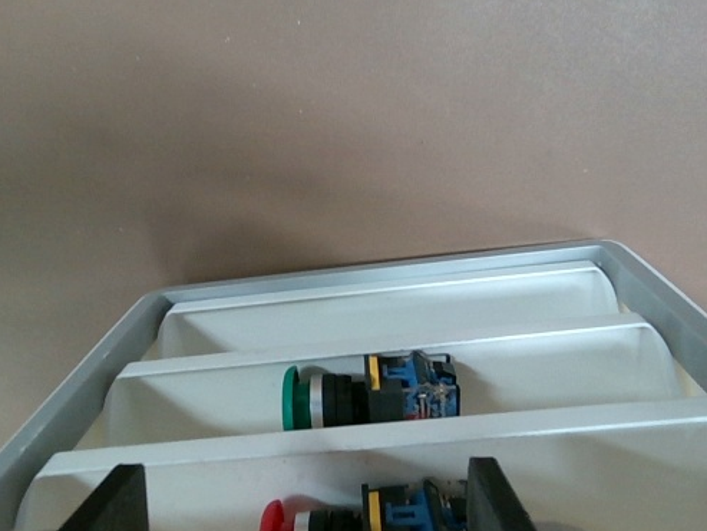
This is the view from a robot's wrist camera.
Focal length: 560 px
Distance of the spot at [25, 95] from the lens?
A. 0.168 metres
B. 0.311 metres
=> B
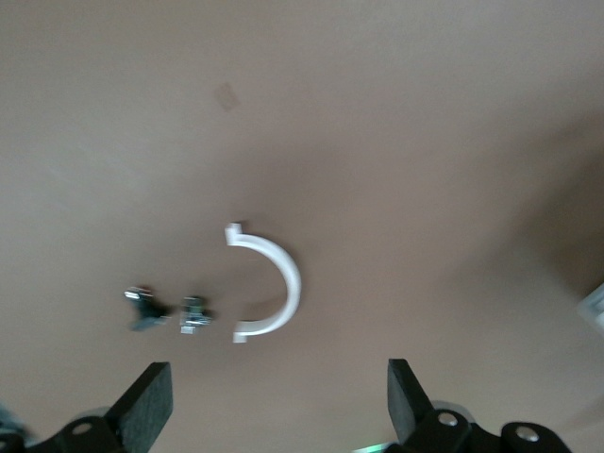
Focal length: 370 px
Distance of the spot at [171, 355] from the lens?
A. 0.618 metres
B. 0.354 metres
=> A
